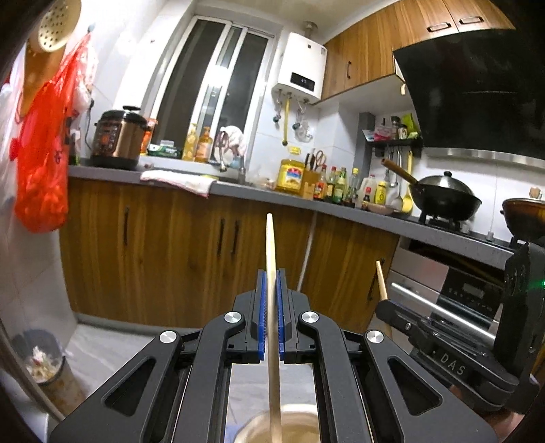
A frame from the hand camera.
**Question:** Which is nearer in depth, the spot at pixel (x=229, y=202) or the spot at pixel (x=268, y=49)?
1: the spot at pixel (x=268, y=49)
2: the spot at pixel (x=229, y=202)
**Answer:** 2

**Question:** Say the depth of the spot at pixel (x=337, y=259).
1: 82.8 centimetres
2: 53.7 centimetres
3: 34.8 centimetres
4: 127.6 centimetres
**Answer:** 1

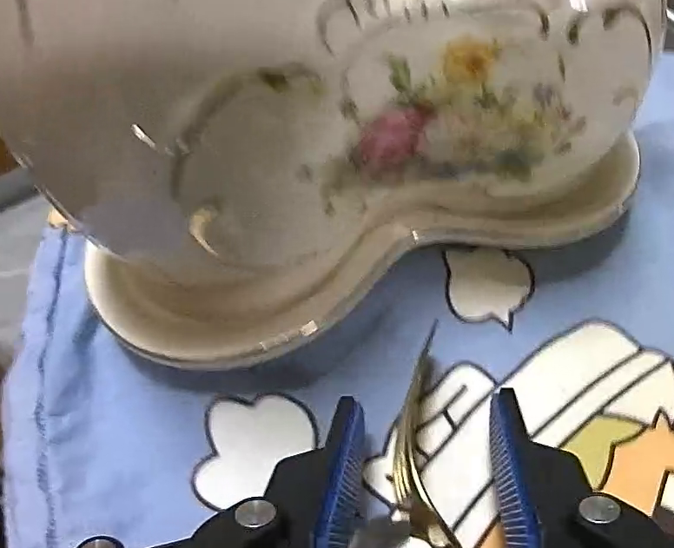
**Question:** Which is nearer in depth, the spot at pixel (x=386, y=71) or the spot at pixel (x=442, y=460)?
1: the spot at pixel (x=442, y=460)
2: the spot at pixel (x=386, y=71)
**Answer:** 2

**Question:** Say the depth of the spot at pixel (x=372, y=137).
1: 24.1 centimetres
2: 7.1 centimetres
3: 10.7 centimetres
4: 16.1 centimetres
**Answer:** 3

